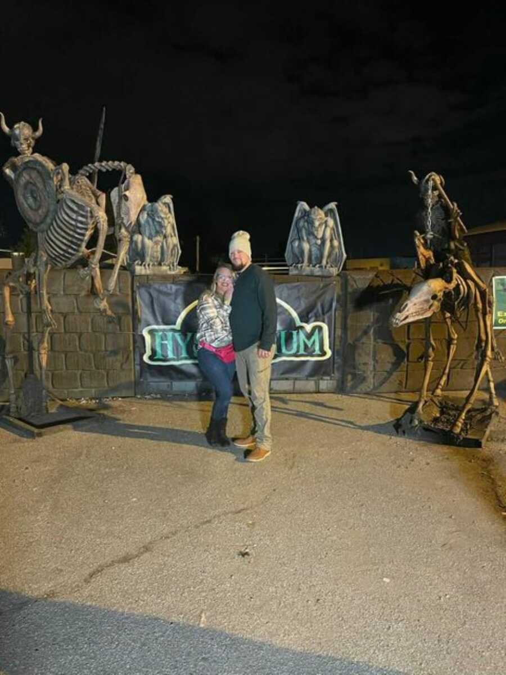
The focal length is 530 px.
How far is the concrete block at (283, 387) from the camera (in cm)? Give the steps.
Edge pixels: (270, 387), (293, 387)
Actual span ≈ 35.5 cm
Span in the image = 293 - 270 = 23 px
Distance from the camera = focal length * actual span / span in the image = 530 * 35.5 / 23 = 818.0 cm
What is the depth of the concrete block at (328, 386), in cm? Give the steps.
Edge pixels: (317, 385), (337, 385)
Actual span ≈ 29.0 cm
Span in the image = 337 - 317 = 20 px
Distance from the camera = focal length * actual span / span in the image = 530 * 29.0 / 20 = 768.5 cm
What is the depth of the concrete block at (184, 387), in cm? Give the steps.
Edge pixels: (172, 387), (198, 387)
Actual span ≈ 39.1 cm
Span in the image = 198 - 172 = 26 px
Distance from the camera = focal length * actual span / span in the image = 530 * 39.1 / 26 = 797.0 cm
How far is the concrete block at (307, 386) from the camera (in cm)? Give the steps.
Edge pixels: (294, 386), (318, 386)
Actual span ≈ 37.3 cm
Span in the image = 318 - 294 = 24 px
Distance from the camera = focal length * actual span / span in the image = 530 * 37.3 / 24 = 823.7 cm
